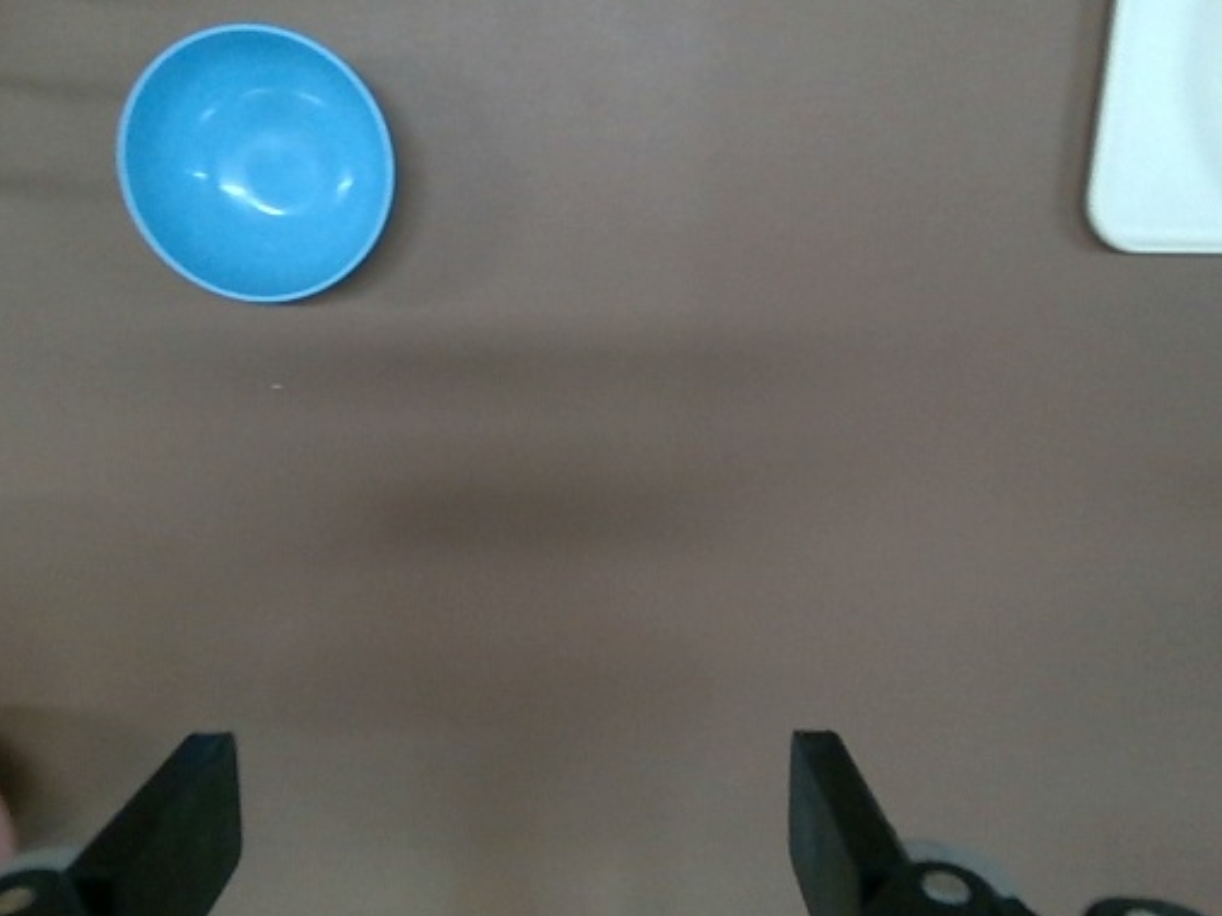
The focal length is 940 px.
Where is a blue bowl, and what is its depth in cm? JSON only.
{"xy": [256, 145], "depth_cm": 49.4}
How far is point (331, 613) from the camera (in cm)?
57.5
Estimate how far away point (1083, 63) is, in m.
0.52
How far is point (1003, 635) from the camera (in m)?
0.60
